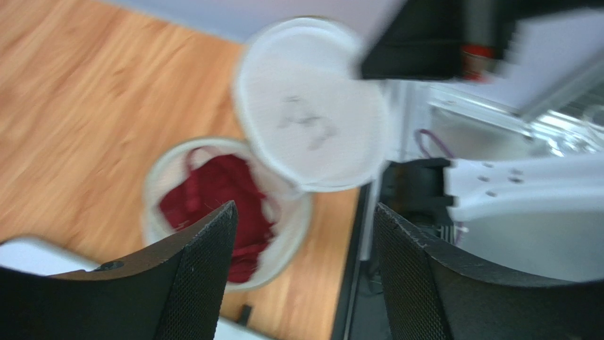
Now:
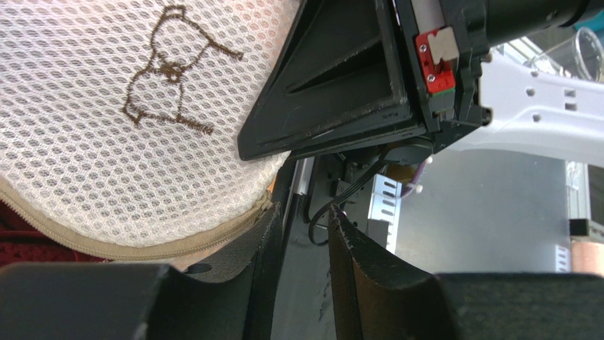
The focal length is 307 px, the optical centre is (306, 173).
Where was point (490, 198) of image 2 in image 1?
[542, 266]
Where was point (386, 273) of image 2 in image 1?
on the gripper
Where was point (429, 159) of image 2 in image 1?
[470, 236]
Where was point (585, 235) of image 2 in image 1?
out of view
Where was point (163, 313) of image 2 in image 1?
on the gripper
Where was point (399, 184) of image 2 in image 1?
hidden
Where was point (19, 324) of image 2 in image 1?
on the gripper
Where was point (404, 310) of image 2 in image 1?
on the gripper
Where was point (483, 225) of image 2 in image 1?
hidden
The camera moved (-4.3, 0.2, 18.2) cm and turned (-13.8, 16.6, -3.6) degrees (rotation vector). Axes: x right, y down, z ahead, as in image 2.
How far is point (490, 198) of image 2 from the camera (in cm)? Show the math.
Same point in image 1: (542, 266)
Lens distortion: small
With the camera's turn undone = (542, 266) rotated by (13.8, -16.6, 3.6) degrees = (414, 191)
Shift in x = 414 - 490 = -76 px
Pixels from centre = 414 - 306 = 108 px
Depth = (focal length * move right - pixels from centre * move ahead) / shift = (307 * (-4.3) - 108 * 18.2) / (-76) = (-1320.1 - 1965.6) / (-76) = -3285.7 / (-76) = 43.2 cm
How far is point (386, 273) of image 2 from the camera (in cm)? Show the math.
Same point in image 1: it moves with the camera, so can't triangulate
Depth by eye ≈ 7.2 cm
